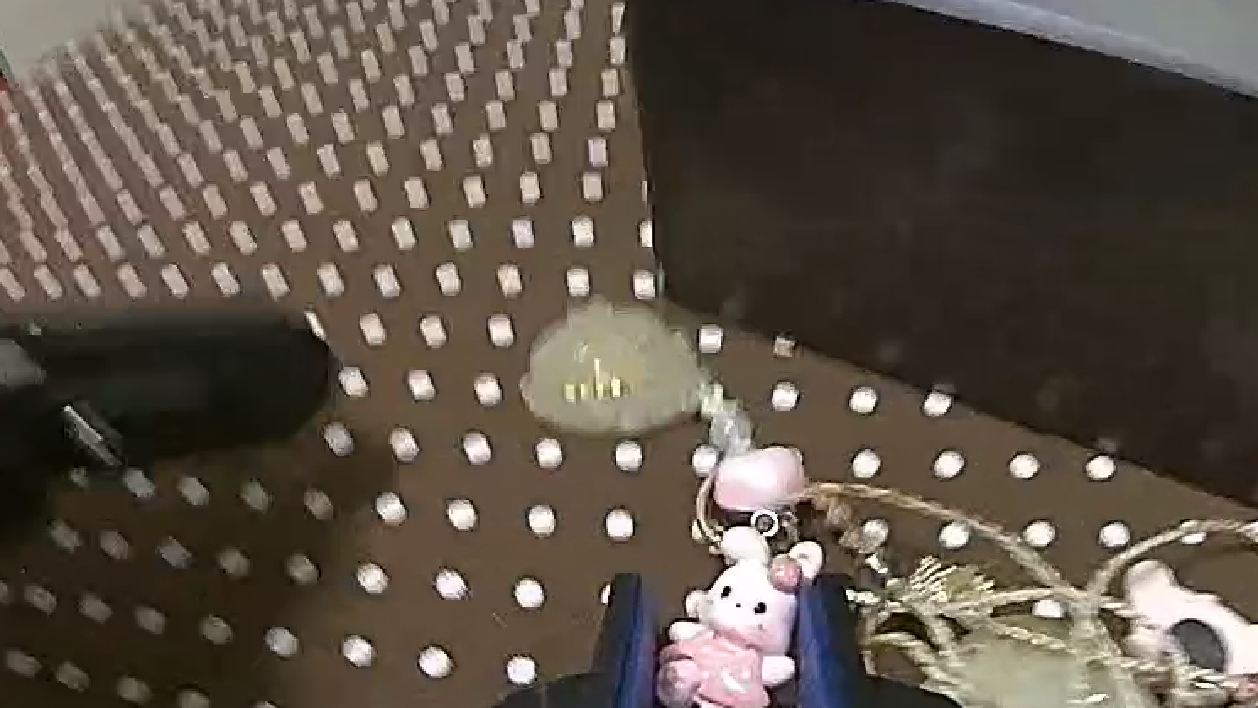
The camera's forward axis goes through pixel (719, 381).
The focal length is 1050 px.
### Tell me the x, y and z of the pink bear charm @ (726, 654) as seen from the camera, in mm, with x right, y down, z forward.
(1, 36, 121)

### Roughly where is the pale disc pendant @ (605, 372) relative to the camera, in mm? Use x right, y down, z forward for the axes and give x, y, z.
(-18, 3, 164)

